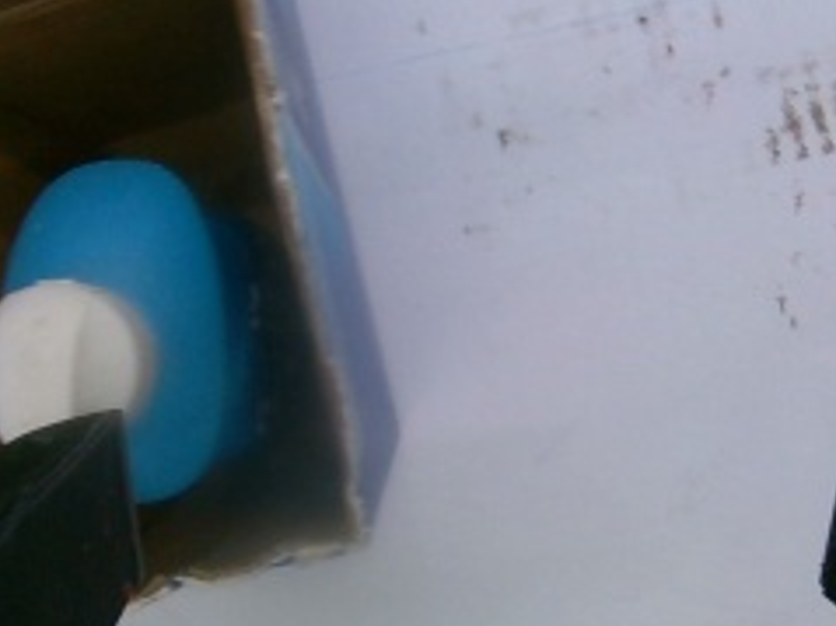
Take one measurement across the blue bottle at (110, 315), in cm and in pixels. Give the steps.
True span ≈ 6.0 cm
Edges: (9, 270), (251, 379)
Apparent span = √((251 - 9)² + (379 - 270)²) = 265 px
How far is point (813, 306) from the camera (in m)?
0.34
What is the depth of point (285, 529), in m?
0.20
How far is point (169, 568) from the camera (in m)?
0.19
